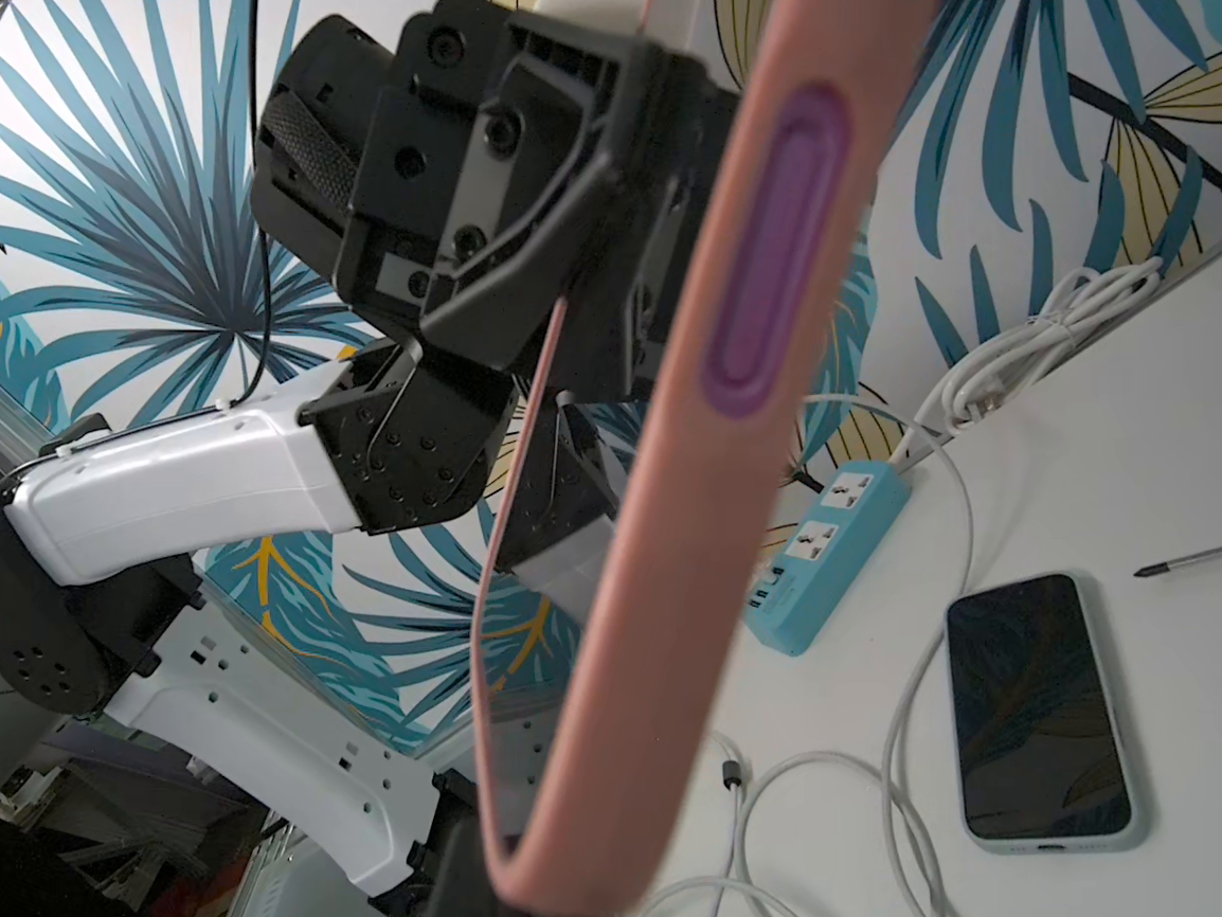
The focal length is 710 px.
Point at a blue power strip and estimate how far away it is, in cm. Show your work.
Position in the image: (809, 575)
Endpoints: (763, 642), (884, 463)
Size in the image = √((884 - 763)² + (642 - 463)²) = 216 px
Physical size ≈ 16.4 cm
Depth = focal length × physical size / size in the image = 710 × 16.4 / 216 = 53.9 cm
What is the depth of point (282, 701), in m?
0.418
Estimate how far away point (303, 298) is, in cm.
64.6
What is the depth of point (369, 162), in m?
0.154
